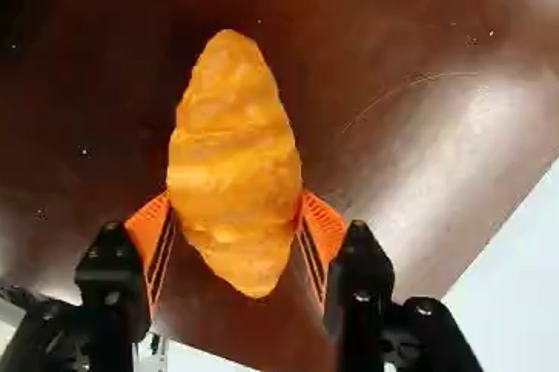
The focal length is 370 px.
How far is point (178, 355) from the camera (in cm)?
124.5
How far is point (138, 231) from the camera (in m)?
0.157
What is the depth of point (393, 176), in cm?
20.7
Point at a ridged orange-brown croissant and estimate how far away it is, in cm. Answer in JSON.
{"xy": [235, 165], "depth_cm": 15.9}
